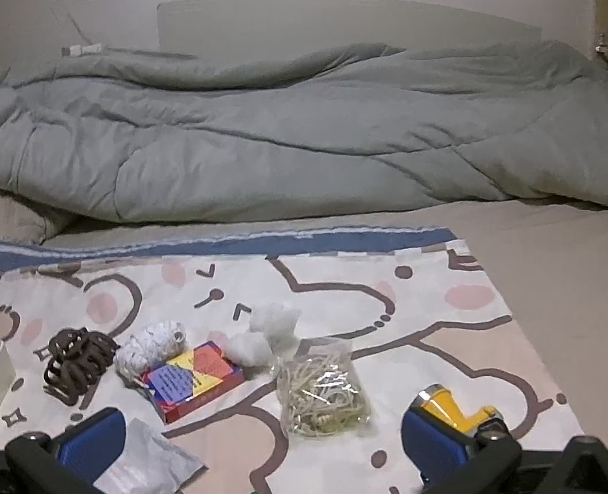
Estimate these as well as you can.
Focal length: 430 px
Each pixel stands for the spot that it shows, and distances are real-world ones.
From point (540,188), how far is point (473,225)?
8.4 inches
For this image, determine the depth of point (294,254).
22.5 inches
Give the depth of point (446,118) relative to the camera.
29.9 inches
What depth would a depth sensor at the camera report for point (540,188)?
30.3 inches
